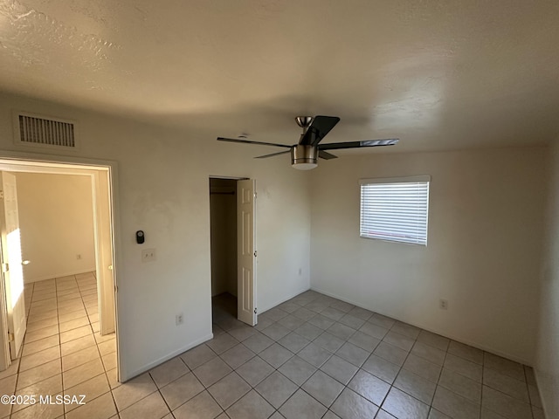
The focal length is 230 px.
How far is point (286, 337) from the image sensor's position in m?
3.04

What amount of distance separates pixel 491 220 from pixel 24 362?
563 cm

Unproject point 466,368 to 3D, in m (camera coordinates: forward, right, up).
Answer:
(2.51, 2.08, -1.77)

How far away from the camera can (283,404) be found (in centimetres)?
204

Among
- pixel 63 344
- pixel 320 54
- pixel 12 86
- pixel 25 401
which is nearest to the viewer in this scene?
pixel 320 54

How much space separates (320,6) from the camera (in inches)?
29.5

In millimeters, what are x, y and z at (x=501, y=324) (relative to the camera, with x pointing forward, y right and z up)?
(2703, 2654, -1371)

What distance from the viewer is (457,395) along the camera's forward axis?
7.11ft

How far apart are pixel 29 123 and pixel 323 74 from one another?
218 centimetres

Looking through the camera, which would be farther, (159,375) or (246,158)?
(246,158)

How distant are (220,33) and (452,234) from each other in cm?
343

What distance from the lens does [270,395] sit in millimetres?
2129

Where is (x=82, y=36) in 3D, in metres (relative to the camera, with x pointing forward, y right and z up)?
(0.92, -0.80, 0.71)

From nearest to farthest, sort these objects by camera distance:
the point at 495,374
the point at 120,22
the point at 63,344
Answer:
1. the point at 120,22
2. the point at 495,374
3. the point at 63,344

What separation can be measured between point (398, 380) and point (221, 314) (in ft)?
8.32

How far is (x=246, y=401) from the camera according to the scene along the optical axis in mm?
2066

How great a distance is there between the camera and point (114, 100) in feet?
5.38

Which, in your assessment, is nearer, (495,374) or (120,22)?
(120,22)

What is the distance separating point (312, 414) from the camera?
6.42 feet

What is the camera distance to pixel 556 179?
2.07m

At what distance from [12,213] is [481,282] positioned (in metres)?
6.01

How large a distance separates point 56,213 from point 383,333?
7059mm
